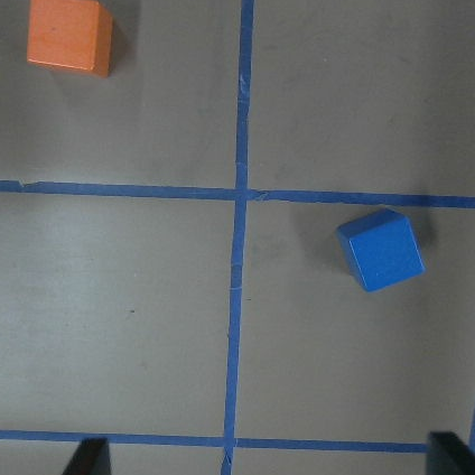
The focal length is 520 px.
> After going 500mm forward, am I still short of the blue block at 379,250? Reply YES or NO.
NO.
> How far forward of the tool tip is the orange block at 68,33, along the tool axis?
237mm.
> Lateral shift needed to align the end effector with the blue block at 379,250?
Right by 107mm.
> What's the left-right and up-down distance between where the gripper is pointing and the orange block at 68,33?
Left by 126mm, up by 195mm.
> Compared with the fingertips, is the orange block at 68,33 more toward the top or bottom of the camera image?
Top.
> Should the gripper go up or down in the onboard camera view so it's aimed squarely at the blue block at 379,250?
Up.
